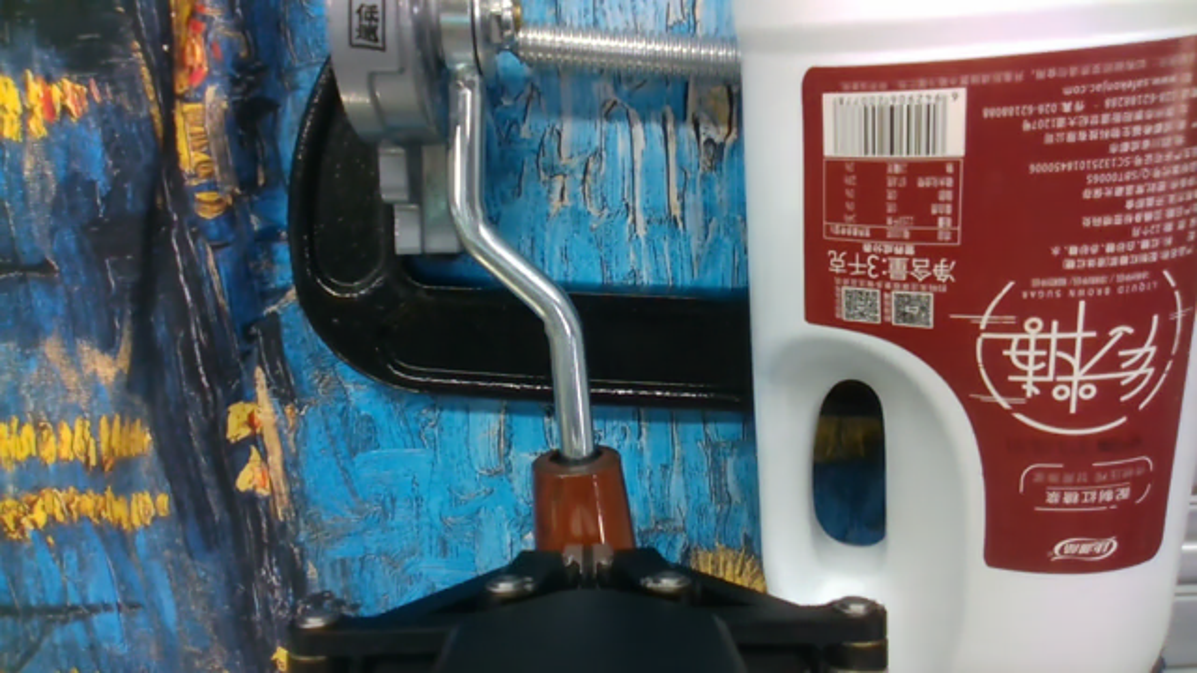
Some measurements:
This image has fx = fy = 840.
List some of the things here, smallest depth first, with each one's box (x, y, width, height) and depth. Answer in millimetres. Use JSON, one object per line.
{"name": "white plastic jug", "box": [735, 0, 462, 673], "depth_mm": 198}
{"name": "black metal clamp", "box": [290, 65, 462, 344], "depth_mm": 309}

